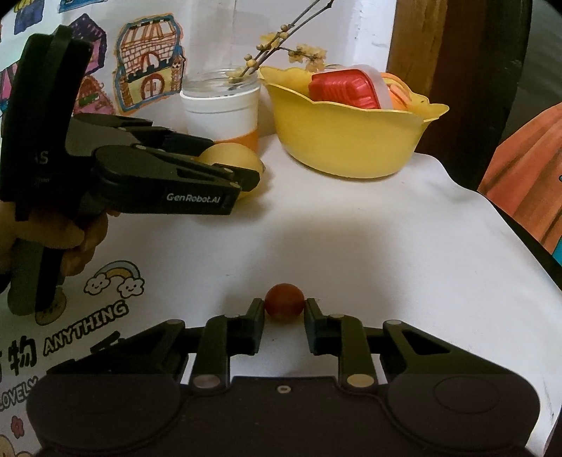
Depth of the surface at <93, 138> from the viewer? (in mm) Just the number.
109
How far is the red fruit at <285, 302> from the bowl at <351, 148>? (in mm) Just the number.
165
How far does the camera sit from the red fruit at <285, 302>? (in mm) Just the number.
134
From the camera's point of view, which is nearer: the bowl at <351, 148> or the surface at <178, 167>?
surface at <178, 167>
What's the distance from my viewpoint to the surface at <171, 263>? (in mm) Just the number.
195
Quick one: the surface at <98, 152> or the surface at <198, 321>, which is farther out from the camera?
surface at <198, 321>
